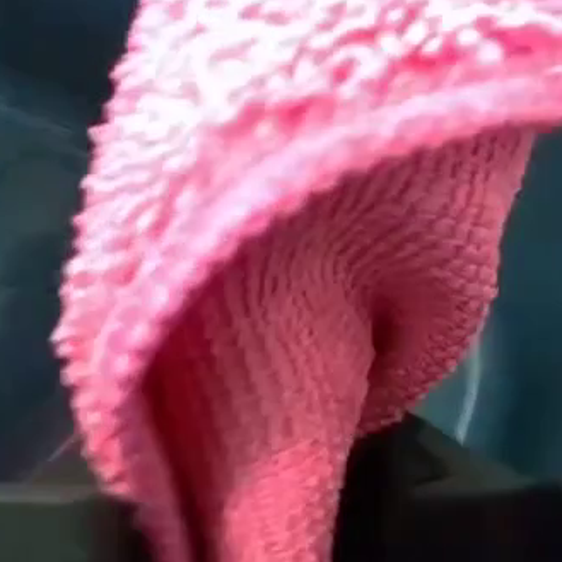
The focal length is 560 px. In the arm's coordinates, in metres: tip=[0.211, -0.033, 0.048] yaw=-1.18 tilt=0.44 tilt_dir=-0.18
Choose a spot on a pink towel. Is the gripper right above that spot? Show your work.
Pink towel: at (335, 262)
Spot straight below the gripper: (183, 348)
Error right in the picture ≈ -0.007 m, after correcting for the viewing angle (in raw pixels, the point is right of the landing spot)
Error up in the picture ≈ 0.020 m
Picture right, in the arm's axes = (cos(yaw), sin(yaw)) = (cos(-1.18), sin(-1.18)) = (0.381, -0.925)
Picture up, in the arm's axes = (-sin(yaw), cos(yaw)) = (0.925, 0.381)
Move = error right × picture right + error up × picture up = -0.007 × (0.381, -0.925) + 0.020 × (0.925, 0.381) = (0.016, 0.014) m
Goal = tip + move = (0.211, -0.033) + (0.016, 0.014) = (0.227, -0.019) m
Length of the move = √(0.016² + 0.014²) = 0.021 m
Lined up (within 0.02 m)? 0.021 ≥ 0.02, so no
